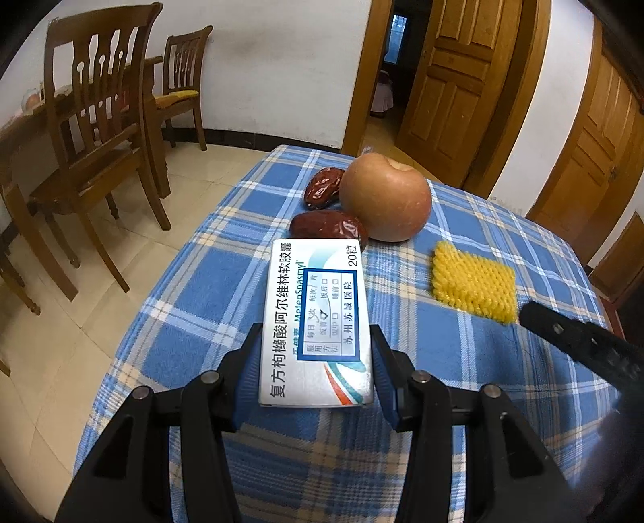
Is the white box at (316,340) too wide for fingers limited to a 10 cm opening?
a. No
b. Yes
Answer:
a
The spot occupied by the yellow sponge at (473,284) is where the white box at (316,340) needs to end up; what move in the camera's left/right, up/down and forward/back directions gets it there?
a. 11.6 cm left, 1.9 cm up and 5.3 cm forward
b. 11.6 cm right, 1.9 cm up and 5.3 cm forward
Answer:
b
